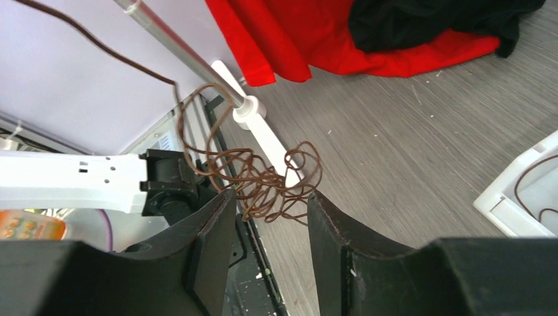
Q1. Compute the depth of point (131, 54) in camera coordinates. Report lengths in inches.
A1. 21.7

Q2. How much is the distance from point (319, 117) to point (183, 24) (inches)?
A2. 12.8

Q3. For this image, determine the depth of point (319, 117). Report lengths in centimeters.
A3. 45.4

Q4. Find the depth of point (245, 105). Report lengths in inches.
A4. 19.3

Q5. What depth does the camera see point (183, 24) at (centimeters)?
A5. 54.4

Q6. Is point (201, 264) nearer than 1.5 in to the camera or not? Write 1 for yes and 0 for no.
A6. 0

